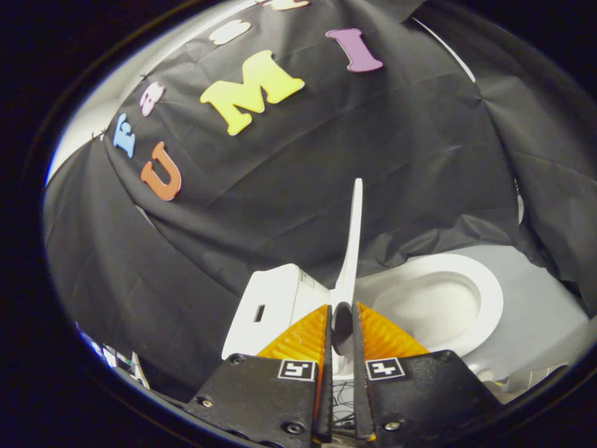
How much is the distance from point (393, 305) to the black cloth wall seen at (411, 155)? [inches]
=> I'd say 29.6 in.
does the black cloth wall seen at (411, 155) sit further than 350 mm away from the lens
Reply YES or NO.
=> YES
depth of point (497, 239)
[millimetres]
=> Somewhere near 662 mm.
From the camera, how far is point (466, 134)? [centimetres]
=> Approximately 55.6 cm.
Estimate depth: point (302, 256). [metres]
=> That's 1.251 m.
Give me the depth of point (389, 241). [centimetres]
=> 108.6 cm from the camera.
